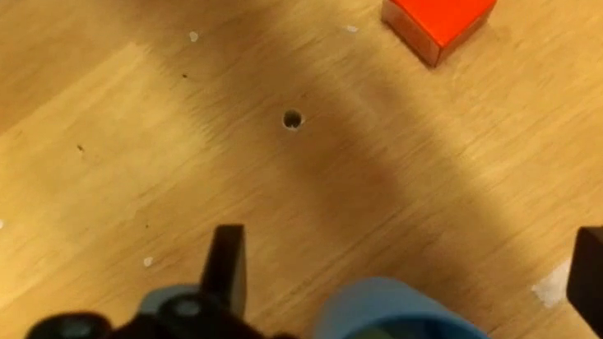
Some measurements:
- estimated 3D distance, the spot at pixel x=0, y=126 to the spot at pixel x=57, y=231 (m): 0.068
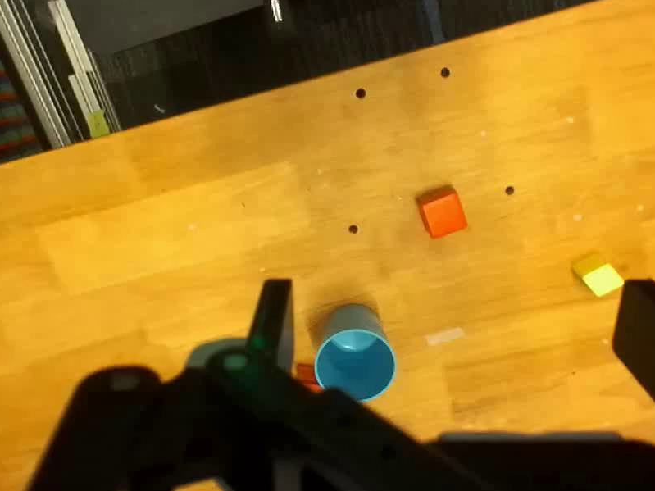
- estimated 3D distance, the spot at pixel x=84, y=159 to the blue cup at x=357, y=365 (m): 0.341
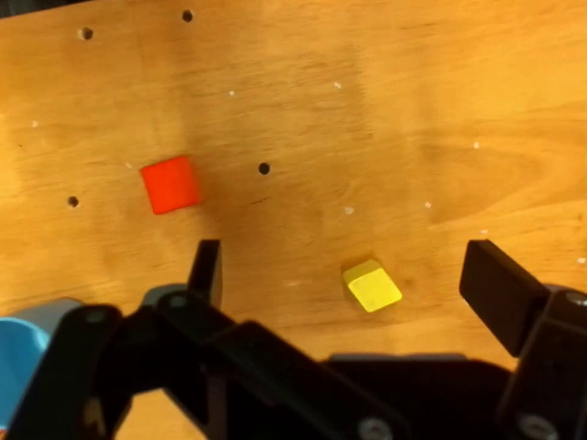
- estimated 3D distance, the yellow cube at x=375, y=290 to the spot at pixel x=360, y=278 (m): 0.015
